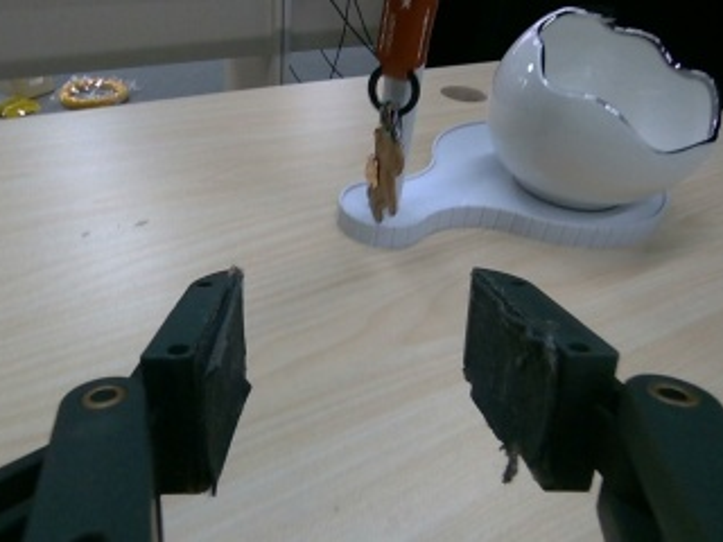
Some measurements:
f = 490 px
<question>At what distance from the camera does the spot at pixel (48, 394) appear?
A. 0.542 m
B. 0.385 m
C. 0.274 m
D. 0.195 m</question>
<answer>D. 0.195 m</answer>
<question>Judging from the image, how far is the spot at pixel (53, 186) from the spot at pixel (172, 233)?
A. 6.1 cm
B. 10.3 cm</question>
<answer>B. 10.3 cm</answer>
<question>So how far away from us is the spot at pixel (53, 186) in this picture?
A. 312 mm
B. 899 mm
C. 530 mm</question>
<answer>A. 312 mm</answer>
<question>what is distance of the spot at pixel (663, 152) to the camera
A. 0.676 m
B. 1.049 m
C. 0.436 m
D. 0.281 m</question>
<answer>D. 0.281 m</answer>
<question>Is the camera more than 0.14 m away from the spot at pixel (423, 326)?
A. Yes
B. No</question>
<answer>A. Yes</answer>
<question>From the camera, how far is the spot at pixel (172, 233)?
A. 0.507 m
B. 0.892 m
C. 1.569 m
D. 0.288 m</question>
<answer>D. 0.288 m</answer>
